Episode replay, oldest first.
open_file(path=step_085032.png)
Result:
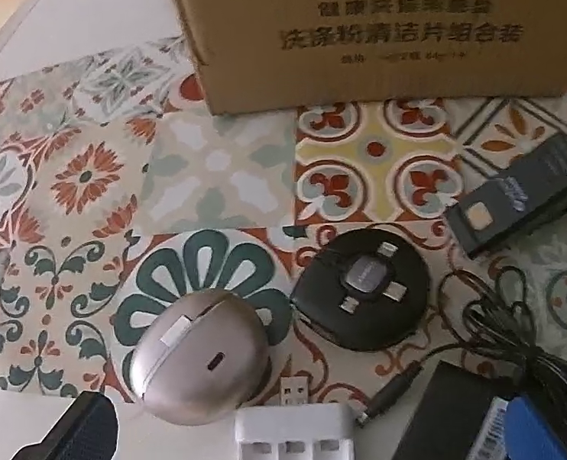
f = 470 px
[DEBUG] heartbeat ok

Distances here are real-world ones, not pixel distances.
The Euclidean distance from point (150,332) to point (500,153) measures twenty-one centimetres.
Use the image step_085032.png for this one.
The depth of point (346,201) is twenty-four centimetres.
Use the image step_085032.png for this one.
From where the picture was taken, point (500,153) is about twenty-five centimetres away.
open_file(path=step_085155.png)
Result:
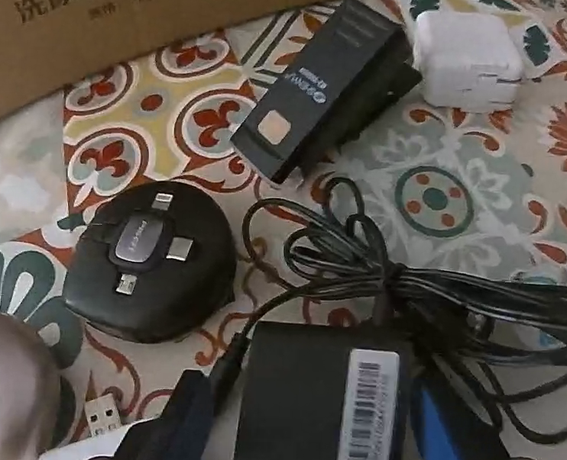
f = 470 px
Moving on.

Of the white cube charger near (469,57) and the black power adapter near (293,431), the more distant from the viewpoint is the white cube charger.
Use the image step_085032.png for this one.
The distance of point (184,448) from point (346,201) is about fifteen centimetres.
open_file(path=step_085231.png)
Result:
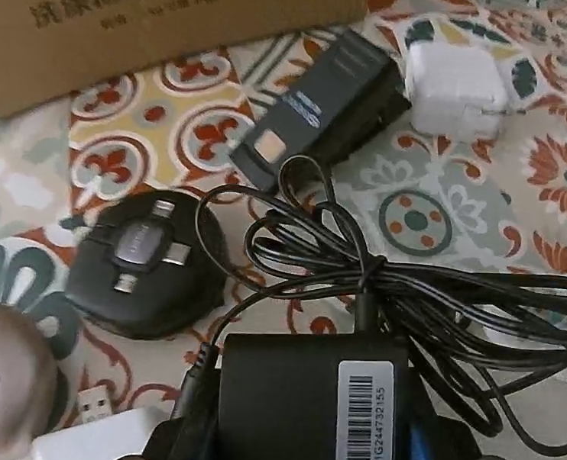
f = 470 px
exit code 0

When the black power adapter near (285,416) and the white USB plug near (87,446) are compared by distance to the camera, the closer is the black power adapter.
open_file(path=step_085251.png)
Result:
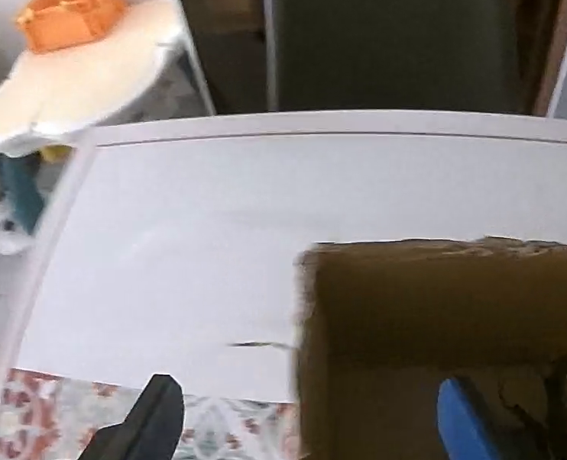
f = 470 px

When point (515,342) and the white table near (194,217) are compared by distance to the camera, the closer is point (515,342).
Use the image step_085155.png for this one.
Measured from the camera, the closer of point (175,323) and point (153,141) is point (175,323).
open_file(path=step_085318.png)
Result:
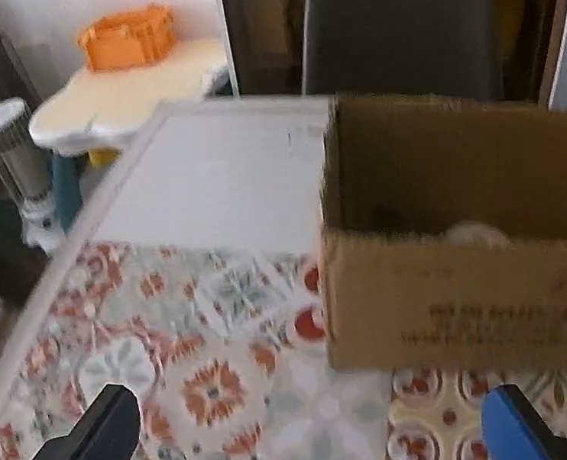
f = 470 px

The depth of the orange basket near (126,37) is one hundred thirty-five centimetres.
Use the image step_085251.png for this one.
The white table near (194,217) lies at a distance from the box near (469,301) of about twenty-seven centimetres.
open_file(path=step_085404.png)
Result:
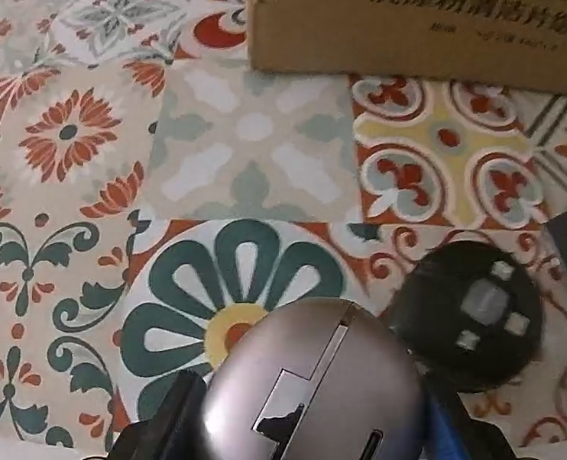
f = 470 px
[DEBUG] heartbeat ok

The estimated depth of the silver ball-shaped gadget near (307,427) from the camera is nine centimetres.
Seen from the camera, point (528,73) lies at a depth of twenty-one centimetres.
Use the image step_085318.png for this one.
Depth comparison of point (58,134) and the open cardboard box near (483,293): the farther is point (58,134).
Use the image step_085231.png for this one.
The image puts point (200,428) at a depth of nine centimetres.
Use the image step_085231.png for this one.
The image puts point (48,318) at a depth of sixteen centimetres.
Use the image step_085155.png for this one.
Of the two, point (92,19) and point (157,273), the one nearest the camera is point (157,273).
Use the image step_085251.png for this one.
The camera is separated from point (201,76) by one hundred thirteen centimetres.
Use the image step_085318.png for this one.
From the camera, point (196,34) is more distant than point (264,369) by one hundred nineteen centimetres.
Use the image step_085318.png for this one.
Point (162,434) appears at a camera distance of thirty-three centimetres.
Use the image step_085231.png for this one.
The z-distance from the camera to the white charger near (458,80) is nineteen centimetres.
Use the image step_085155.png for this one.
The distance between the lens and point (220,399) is thirteen centimetres.
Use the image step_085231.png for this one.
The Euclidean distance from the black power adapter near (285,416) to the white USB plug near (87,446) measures seven centimetres.
